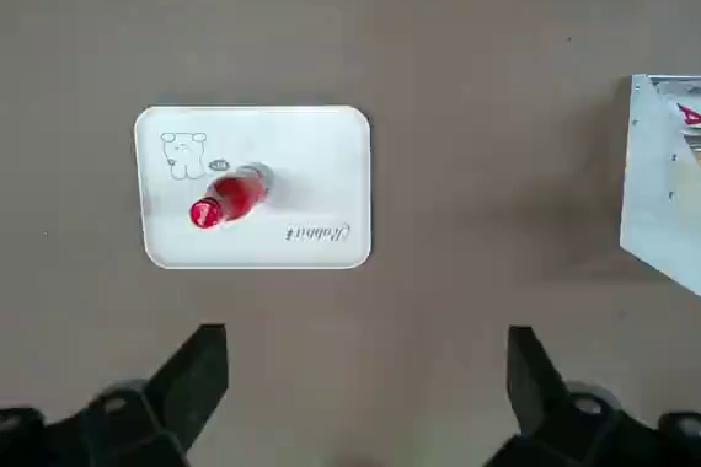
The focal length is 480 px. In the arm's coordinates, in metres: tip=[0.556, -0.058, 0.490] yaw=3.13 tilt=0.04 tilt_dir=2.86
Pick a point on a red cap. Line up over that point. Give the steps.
Red cap: at (205, 211)
Going straight down, the gripper lands at: (383, 167)
Gap right in the picture ≈ -0.171 m
Gap up in the picture ≈ -0.023 m
Picture right, in the arm's axes = (cos(yaw), sin(yaw)) = (cos(3.13), sin(3.13)) = (-1.000, 0.012)
Picture up, in the arm's axes = (-sin(yaw), cos(yaw)) = (-0.012, -1.000)
Move = gap right · picture right + gap up · picture up = -0.171 · (-1.000, 0.012) + (-0.023) · (-0.012, -1.000) = (0.171, 0.021) m
Goal = tip + move = (0.556, -0.058) + (0.171, 0.021) = (0.727, -0.037) m
Length of the move = √(0.171² + 0.021²) = 0.172 m
Lined up to begin with (within 0.02 m)? 0.172 ≥ 0.02, so no
